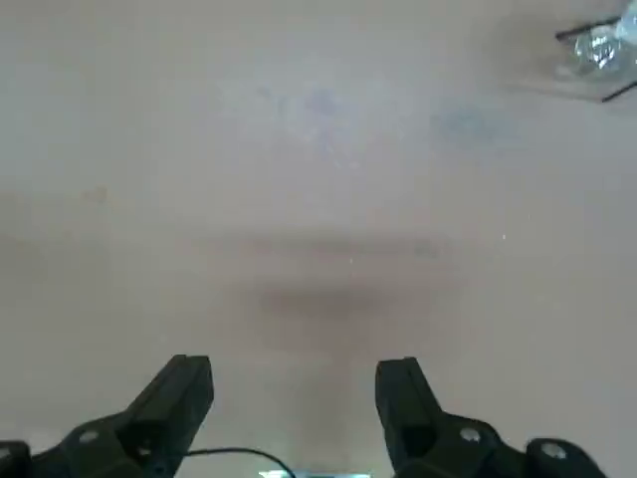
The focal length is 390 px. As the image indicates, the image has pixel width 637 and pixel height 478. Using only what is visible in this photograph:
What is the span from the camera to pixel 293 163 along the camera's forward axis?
1.846 feet

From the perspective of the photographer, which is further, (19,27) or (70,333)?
(70,333)

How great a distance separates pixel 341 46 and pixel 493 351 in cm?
52.2

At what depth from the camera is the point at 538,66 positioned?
53.7cm

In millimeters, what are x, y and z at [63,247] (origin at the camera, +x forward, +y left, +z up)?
(586, 397, -7)

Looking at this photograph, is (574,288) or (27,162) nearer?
(27,162)

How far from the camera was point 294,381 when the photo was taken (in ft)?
2.074

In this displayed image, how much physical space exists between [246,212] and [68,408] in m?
0.455

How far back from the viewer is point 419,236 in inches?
23.02

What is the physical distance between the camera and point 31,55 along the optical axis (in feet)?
1.743

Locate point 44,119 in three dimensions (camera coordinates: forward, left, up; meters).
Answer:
(0.548, 0.399, 0.179)

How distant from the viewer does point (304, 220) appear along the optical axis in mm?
579

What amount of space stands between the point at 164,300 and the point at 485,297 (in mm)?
504

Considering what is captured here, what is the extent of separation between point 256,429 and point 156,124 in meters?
0.513

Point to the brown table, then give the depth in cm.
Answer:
[319, 200], 57.3 cm

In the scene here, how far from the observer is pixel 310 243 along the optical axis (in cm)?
58.6

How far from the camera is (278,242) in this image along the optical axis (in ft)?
1.922
